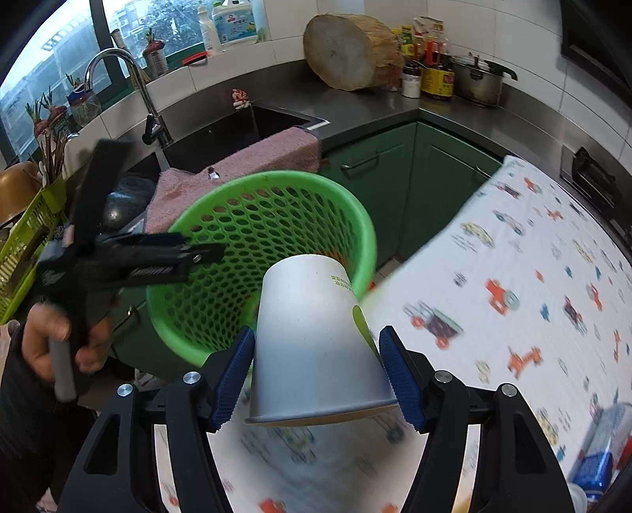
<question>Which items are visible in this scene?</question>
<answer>The scene shows a green perforated basket, a white paper cup, a sink with a faucet, a pink towel, a chopping block, bottles, a pot, a patterned cloth and two grippers.</answer>
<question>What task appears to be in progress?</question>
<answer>A gripper appears to be holding an upside-down paper cup near a basket in a kitchen, while a person operates a second gripper.</answer>
<question>Checking: how far is the spot at pixel (413,398) from my camera right now?</question>
<answer>7 centimetres.</answer>
<question>Please tell me the depth of the point located at (311,339) as seen from the camera.</question>
<answer>9 centimetres.</answer>
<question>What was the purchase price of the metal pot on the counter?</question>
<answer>The photo cannot show the price of the pot, so it cannot be determined.</answer>
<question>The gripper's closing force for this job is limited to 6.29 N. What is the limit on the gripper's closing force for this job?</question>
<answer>6.29 N.</answer>
